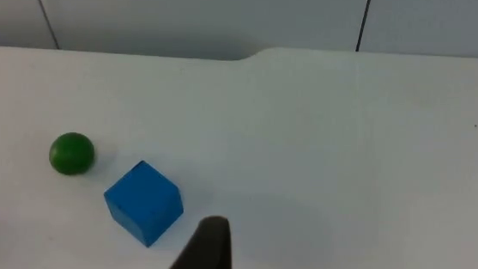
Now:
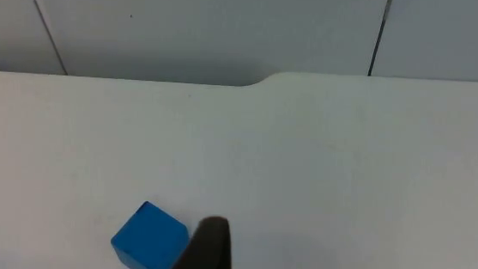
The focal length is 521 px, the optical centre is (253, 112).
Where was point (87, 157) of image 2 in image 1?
[80, 125]
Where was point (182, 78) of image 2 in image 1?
[174, 55]
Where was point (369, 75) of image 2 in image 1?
[357, 50]
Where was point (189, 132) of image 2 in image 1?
[181, 103]
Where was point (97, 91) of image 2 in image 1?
[91, 64]
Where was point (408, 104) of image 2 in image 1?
[394, 78]
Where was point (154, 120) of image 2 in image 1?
[146, 92]
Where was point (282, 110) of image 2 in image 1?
[272, 83]
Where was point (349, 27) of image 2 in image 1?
[337, 1]
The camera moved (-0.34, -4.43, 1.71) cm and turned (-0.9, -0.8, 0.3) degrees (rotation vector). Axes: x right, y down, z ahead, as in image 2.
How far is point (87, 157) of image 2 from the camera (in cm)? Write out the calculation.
Match in image 1: (80, 125)
Lens distortion: small
Without the rotation = (80, 125) rotated by (0.9, 0.8, -0.3) degrees = (88, 118)
Disparity in y = 118 - 157 = -39 px
Pixels from centre = 118 - 112 = 6 px
Depth = (focal length · move down - pixels from centre · move ahead) / disparity = (521 · (-4.43) - 6 · 1.71) / (-39) = (-2308.03 - 10.26) / (-39) = -2318.29 / (-39) = 59.4 cm
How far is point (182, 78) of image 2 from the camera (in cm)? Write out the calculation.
Match in image 1: (174, 55)
Lens distortion: small
Without the rotation = (174, 55) rotated by (0.9, 0.8, -0.3) degrees = (181, 47)
Disparity in y = 47 - 78 = -31 px
Pixels from centre = 47 - 112 = -65 px
Depth = (focal length · move down - pixels from centre · move ahead) / disparity = (521 · (-4.43) - (-65) · 1.71) / (-31) = (-2308.03 - (-111.15)) / (-31) = -2196.88 / (-31) = 70.9 cm
